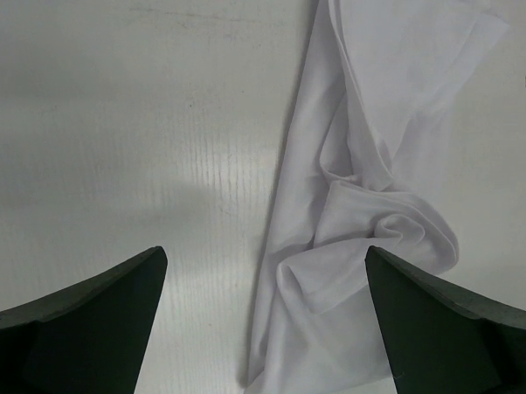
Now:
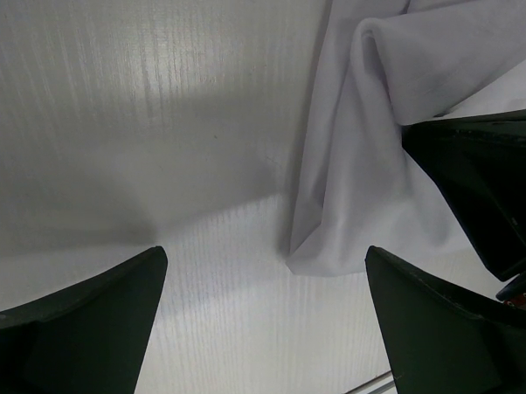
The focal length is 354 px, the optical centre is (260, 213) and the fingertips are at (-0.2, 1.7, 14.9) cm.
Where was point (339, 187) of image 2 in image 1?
[275, 349]
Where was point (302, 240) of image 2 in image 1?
[254, 377]
